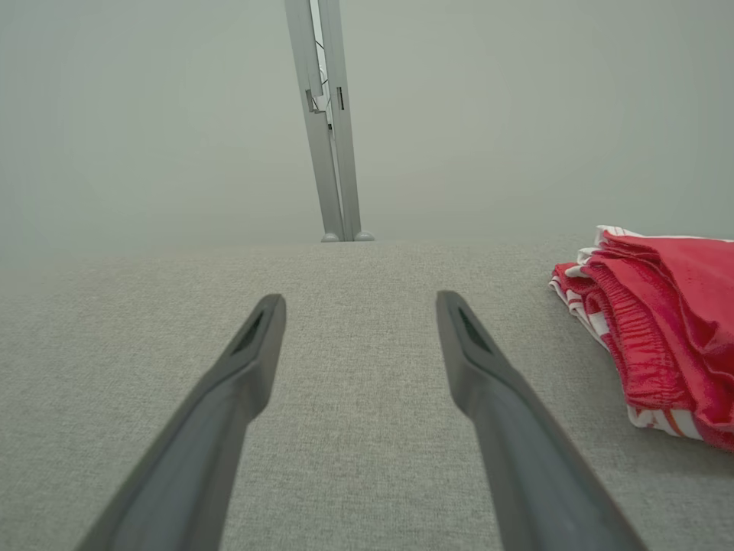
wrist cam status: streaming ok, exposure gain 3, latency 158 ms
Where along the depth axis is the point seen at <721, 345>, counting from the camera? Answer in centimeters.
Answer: Its depth is about 15.6 cm.
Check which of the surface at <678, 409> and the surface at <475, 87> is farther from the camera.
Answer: The surface at <475, 87>.
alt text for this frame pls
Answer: Open gripper beside crumpled cloth
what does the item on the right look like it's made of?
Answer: It looks like soft fabric, with a gathered, ribbed part.
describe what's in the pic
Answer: Two dark grey gripper fingers reach over a grey textured surface, with a bunched red and white cloth item on the right and grey metal uprights against a pale background.
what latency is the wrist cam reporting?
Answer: The wrist cam is reporting 158 ms of latency.
